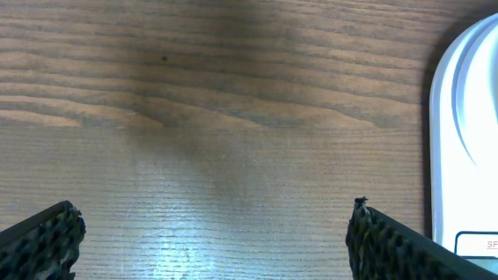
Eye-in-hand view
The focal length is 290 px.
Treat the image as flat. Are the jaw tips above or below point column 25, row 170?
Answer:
below
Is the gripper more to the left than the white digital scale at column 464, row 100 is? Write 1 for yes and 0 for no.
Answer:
1
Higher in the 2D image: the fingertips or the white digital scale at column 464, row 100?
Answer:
the white digital scale at column 464, row 100
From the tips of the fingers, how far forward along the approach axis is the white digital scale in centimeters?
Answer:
10.9 centimetres
